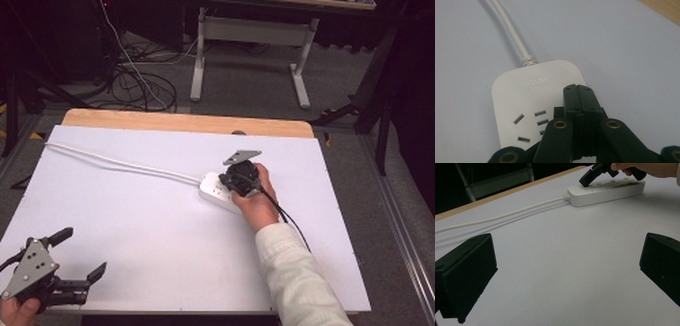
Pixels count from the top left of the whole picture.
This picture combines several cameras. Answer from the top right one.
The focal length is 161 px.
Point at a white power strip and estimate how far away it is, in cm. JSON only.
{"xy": [528, 96], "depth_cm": 10.9}
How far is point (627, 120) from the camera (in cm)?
14.1
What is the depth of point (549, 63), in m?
0.12
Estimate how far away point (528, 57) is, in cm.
13.7
